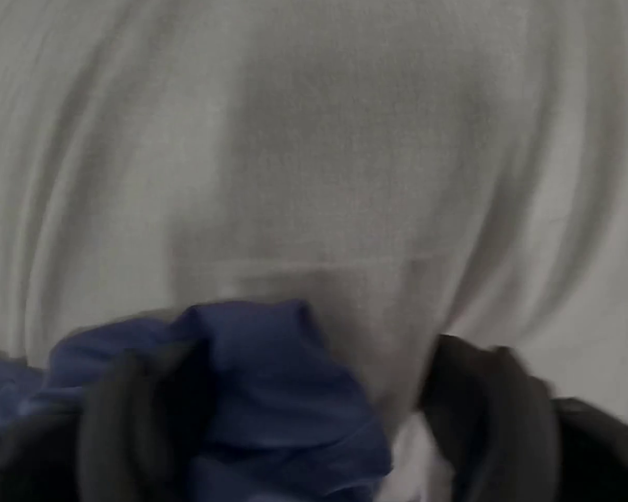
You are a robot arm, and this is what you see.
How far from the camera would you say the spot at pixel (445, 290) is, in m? 0.088 m
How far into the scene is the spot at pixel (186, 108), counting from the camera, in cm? 9.2 cm
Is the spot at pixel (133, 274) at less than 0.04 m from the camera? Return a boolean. False
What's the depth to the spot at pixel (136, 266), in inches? 3.7 in
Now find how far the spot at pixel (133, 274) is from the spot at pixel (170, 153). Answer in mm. 46 mm
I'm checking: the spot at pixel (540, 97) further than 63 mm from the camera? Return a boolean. True
